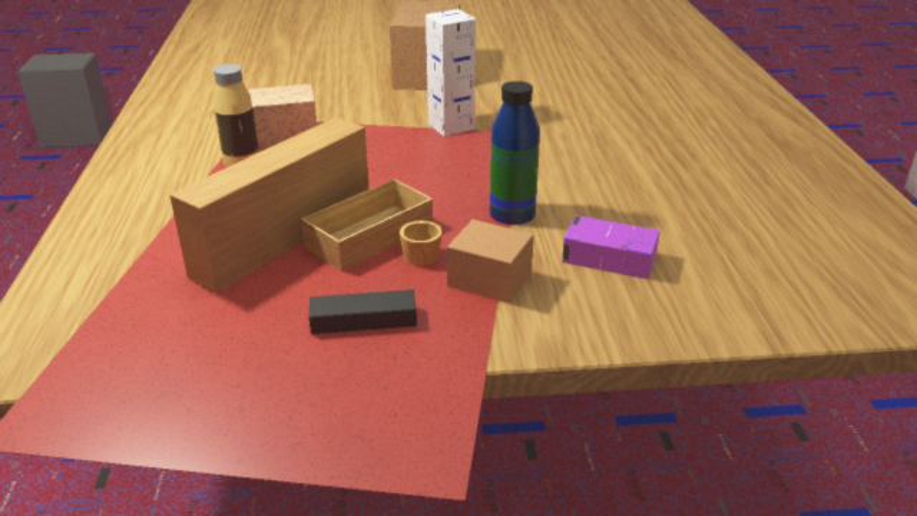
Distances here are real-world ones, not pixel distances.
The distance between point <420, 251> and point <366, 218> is 108 mm.
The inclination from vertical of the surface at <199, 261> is 0°.
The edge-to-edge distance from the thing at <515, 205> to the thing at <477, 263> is 73 mm.
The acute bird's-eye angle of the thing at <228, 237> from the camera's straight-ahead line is 37°.
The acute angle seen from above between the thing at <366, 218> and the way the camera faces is 46°.
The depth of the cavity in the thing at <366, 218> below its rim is 31 mm.
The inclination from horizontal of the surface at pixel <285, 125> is 90°.
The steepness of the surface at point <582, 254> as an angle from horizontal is 90°.
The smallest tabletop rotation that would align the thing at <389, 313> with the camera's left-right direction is 7°.
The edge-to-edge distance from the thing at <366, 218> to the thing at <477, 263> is 70 mm.
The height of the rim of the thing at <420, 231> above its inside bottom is 22 mm.
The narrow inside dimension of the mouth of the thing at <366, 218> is 56 mm.
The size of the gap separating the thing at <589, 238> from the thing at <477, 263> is 36 mm.
